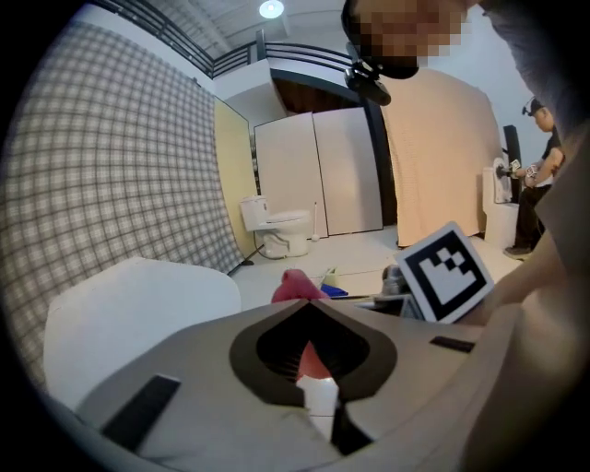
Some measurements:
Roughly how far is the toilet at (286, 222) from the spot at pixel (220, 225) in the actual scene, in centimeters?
Looks like 56.2 cm.
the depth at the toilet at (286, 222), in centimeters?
Somewhere near 122.9 cm.
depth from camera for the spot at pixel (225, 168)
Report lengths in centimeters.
Its depth is about 115.3 cm.
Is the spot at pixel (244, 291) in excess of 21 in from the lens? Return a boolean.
True
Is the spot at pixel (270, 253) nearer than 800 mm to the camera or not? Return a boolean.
False
